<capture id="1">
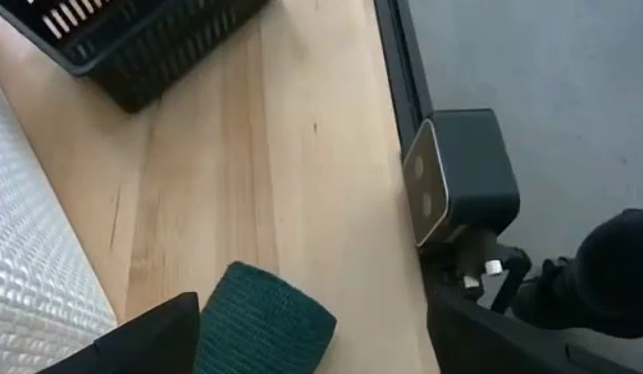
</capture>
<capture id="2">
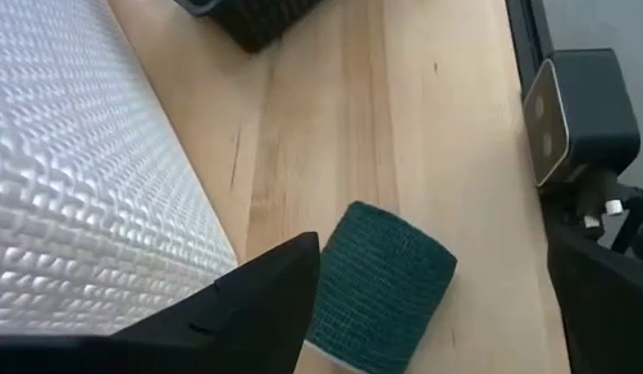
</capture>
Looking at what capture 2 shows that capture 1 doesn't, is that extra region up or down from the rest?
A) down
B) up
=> A
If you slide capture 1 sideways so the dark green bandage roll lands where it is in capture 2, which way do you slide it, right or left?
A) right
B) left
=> A
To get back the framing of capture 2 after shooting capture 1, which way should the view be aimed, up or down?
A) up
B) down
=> B
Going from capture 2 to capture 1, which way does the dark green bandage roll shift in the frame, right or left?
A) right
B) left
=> B
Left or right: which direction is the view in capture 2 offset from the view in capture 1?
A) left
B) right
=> A
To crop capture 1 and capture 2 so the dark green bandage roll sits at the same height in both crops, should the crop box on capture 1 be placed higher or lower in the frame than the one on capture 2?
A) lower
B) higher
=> A
